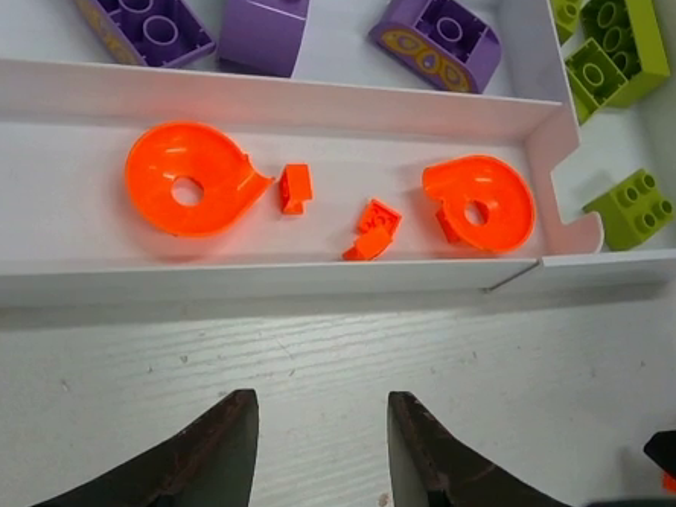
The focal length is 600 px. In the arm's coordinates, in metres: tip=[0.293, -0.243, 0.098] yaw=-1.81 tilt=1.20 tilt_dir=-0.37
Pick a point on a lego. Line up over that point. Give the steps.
Lego: at (427, 29)
Where the gripper would land: (261, 444)
Offset right in the picture ≈ 0.066 m
Offset up in the picture ≈ 0.195 m
Picture right, in the arm's axes = (cos(yaw), sin(yaw)) = (cos(-1.81), sin(-1.81)) = (-0.237, -0.972)
Picture up, in the arm's axes = (-sin(yaw), cos(yaw)) = (0.972, -0.237)
Move = offset right × picture right + offset up × picture up = 0.066 × (-0.237, -0.972) + 0.195 × (0.972, -0.237) = (0.174, -0.110) m
Target = tip + move = (0.293, -0.243) + (0.174, -0.110) = (0.467, -0.353) m
Distance to move = √(0.174² + (-0.110)²) = 0.206 m
Already lined up (within 0.02 m)? 0.206 ≥ 0.02, so no
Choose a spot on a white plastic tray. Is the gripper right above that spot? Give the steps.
White plastic tray: at (34, 121)
Where the gripper would land: (261, 444)
Offset right in the picture ≈ -0.096 m
Offset up in the picture ≈ 0.120 m
Picture right, in the arm's axes = (cos(yaw), sin(yaw)) = (cos(-1.81), sin(-1.81)) = (-0.237, -0.972)
Picture up, in the arm's axes = (-sin(yaw), cos(yaw)) = (0.972, -0.237)
Move = offset right × picture right + offset up × picture up = -0.096 × (-0.237, -0.972) + 0.120 × (0.972, -0.237) = (0.139, 0.065) m
Target = tip + move = (0.293, -0.243) + (0.139, 0.065) = (0.432, -0.178) m
Distance to move = √(0.139² + 0.065²) = 0.153 m
Lined up (within 0.02 m)? 0.153 ≥ 0.02, so no
